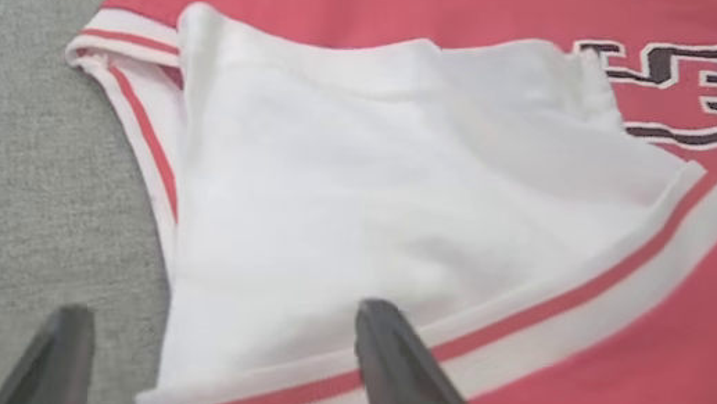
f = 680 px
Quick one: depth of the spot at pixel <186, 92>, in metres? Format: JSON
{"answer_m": 0.174}
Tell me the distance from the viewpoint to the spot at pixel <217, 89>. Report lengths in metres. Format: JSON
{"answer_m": 0.178}
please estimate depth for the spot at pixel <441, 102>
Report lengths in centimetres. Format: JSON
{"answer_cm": 19.4}
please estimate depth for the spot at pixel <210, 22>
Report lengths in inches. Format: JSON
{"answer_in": 7.4}
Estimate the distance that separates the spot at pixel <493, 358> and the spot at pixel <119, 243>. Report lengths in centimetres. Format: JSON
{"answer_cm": 8.6}
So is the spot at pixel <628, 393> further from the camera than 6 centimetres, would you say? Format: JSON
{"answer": true}
